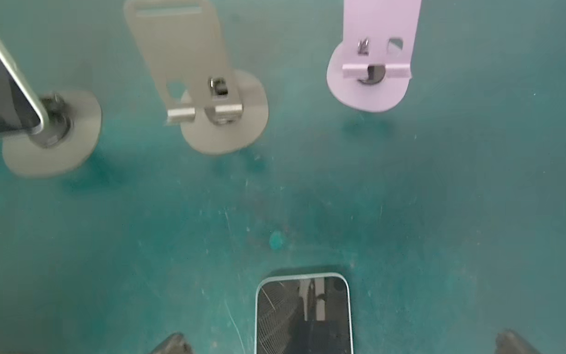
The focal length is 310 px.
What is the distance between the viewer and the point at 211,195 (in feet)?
0.946

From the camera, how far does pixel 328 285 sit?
0.242m

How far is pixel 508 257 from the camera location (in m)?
0.230

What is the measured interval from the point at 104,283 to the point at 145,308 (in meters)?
0.039

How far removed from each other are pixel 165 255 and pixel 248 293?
7.5 cm

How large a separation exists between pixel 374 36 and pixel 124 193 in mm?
246

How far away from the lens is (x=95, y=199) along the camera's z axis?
0.303 m

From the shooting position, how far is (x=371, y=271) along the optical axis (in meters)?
0.246

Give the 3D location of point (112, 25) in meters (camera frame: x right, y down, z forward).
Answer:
(-0.174, -0.149, 0.366)

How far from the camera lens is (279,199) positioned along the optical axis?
278 mm

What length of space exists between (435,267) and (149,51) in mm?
261

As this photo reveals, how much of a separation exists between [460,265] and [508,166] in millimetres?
100

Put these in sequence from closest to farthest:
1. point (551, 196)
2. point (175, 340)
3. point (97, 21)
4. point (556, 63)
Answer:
point (175, 340) < point (551, 196) < point (556, 63) < point (97, 21)

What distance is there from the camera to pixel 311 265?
256 millimetres

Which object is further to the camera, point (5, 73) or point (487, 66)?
point (487, 66)

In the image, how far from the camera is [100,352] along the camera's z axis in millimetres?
261

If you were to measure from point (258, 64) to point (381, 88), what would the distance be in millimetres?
127

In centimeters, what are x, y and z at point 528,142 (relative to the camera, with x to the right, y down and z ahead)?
(23.2, -3.1, 25.7)

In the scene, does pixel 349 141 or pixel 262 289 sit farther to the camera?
pixel 349 141

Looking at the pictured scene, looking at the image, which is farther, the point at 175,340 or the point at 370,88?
the point at 370,88

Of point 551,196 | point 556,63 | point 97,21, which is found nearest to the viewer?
point 551,196

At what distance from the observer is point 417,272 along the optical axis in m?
0.239

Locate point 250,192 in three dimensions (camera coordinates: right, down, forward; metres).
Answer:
(-0.025, 0.012, 0.284)
